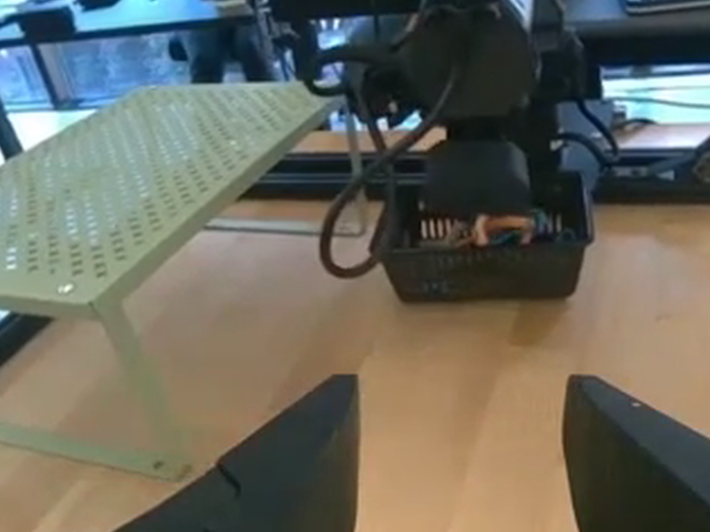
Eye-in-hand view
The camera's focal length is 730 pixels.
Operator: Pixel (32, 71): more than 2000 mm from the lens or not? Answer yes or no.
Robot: yes
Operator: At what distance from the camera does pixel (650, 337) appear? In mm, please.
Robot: approx. 472 mm
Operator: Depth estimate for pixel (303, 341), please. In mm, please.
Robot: approx. 538 mm
